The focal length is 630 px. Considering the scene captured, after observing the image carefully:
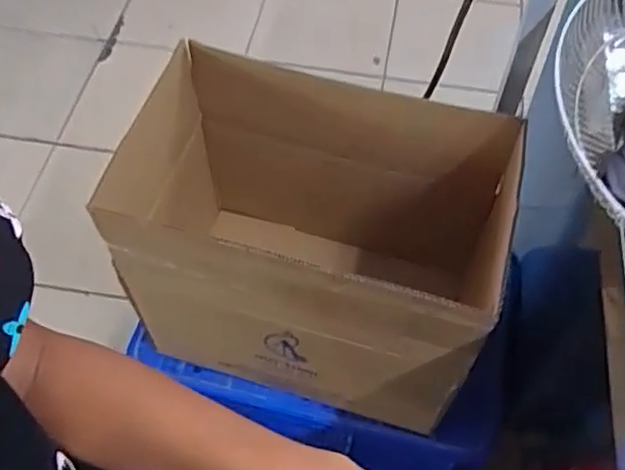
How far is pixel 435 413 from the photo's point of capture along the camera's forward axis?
84.1cm

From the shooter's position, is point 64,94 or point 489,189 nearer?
point 489,189

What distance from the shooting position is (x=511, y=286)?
107.3 centimetres

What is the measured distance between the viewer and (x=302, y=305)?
71.6cm

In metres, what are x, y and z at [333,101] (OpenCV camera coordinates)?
(0.028, -0.170, 0.828)

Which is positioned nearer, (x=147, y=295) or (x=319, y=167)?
(x=147, y=295)

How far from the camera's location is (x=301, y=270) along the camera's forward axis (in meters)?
0.663

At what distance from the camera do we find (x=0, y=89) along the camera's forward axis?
1.901 m

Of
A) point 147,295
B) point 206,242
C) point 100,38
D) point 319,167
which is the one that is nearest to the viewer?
point 206,242

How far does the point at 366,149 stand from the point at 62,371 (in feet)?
1.930

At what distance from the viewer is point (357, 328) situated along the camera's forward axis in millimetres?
721

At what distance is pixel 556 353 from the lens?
1007 millimetres

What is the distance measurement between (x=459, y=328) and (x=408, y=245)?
0.409 m

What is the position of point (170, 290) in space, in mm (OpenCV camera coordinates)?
(-174, 70, 784)

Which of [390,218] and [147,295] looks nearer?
[147,295]

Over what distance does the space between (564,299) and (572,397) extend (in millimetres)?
157

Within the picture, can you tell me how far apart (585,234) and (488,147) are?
1.120ft

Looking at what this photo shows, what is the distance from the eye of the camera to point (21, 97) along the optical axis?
1.905 metres

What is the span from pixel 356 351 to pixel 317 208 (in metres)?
0.351

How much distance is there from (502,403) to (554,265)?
250 millimetres

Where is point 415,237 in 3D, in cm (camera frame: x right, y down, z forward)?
(16.8, 0.5, 102.6)

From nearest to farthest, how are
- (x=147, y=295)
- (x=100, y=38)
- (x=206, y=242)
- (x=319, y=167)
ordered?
(x=206, y=242), (x=147, y=295), (x=319, y=167), (x=100, y=38)

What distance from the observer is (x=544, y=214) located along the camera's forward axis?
1.052 meters
